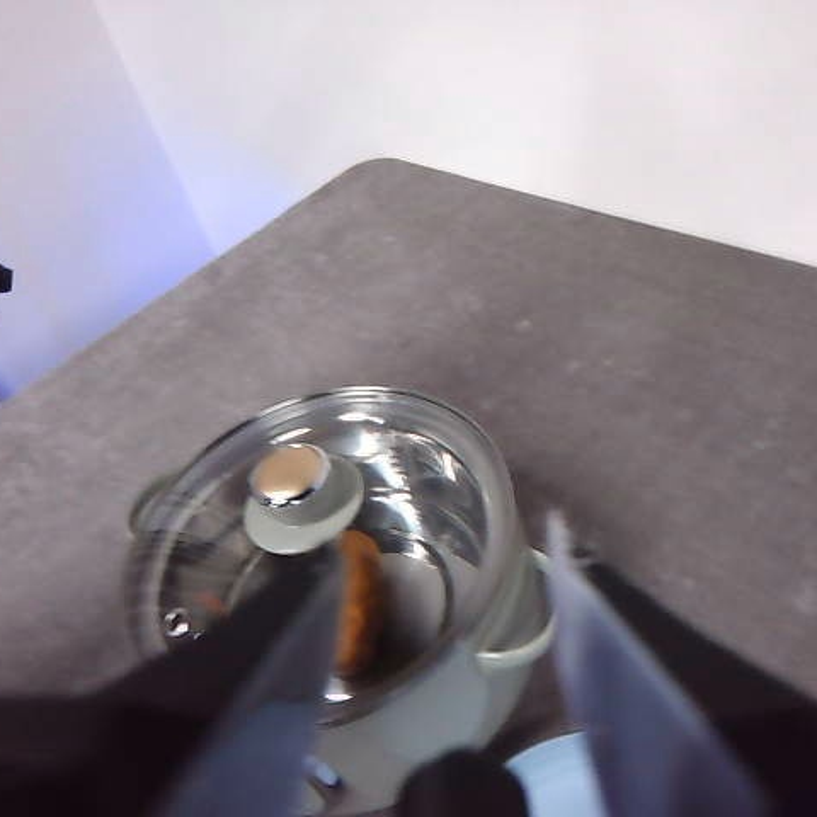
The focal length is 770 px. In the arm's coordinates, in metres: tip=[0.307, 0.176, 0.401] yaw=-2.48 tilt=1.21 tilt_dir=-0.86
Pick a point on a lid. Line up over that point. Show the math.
Lid: pixel (421, 475)
Going straight down, the gripper lands: below the image
Offset right in the image ≈ -0.056 m
Offset up in the image ≈ 0.281 m
Image right, in the arm's axes = (cos(yaw), sin(yaw)) = (cos(-2.48), sin(-2.48)) = (-0.789, -0.614)
Image up, in the arm's axes = (-sin(yaw), cos(yaw)) = (0.614, -0.789)
Move = offset right × image right + offset up × image up = -0.056 × (-0.789, -0.614) + 0.281 × (0.614, -0.789) = (0.217, -0.187) m
Target = tip + move = (0.307, 0.176) + (0.217, -0.187) = (0.524, -0.011) m
Length of the move = √(0.217² + (-0.187)²) = 0.286 m
Lined up already (within 0.02 m)? 0.286 ≥ 0.02, so no
